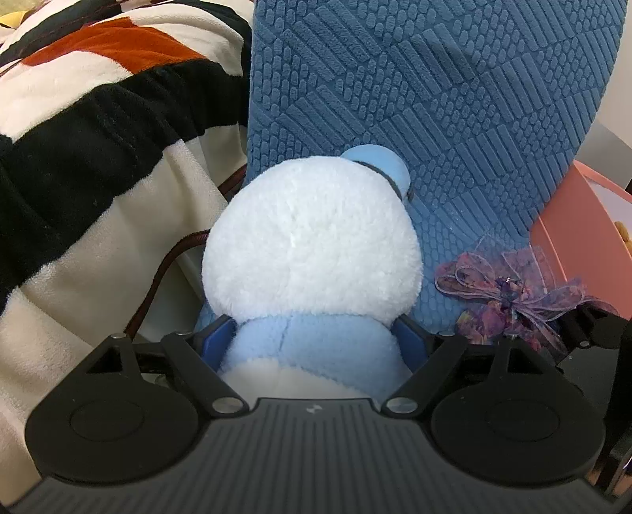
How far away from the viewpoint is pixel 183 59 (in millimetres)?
208

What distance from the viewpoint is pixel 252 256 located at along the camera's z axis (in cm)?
12.6

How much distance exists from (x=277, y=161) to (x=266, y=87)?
3.23 inches

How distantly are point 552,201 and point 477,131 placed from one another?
13.3 cm

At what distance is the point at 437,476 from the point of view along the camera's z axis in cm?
3.8

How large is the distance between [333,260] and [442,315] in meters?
0.165

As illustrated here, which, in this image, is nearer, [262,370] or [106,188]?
[262,370]

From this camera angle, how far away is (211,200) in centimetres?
21.9

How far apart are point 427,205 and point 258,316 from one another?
9.99 inches

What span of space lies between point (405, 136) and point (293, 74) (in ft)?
0.417

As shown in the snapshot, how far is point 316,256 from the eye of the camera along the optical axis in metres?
0.122

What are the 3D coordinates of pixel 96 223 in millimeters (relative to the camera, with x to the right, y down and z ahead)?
(-113, -13, 122)

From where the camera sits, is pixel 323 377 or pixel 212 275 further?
pixel 212 275

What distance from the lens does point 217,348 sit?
0.342 feet

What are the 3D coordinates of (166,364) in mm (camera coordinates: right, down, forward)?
(-49, 38, 84)

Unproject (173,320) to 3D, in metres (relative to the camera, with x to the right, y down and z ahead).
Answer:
(-0.124, 0.062, 0.234)

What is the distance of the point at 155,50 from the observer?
186 millimetres

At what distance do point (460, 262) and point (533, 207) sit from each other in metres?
0.134

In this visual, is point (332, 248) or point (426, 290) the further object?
point (426, 290)

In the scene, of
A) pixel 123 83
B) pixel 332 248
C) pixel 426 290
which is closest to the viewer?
pixel 332 248

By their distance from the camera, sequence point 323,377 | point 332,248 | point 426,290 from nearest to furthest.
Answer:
1. point 323,377
2. point 332,248
3. point 426,290

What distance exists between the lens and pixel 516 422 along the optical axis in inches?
1.80

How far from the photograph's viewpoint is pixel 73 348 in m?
0.090
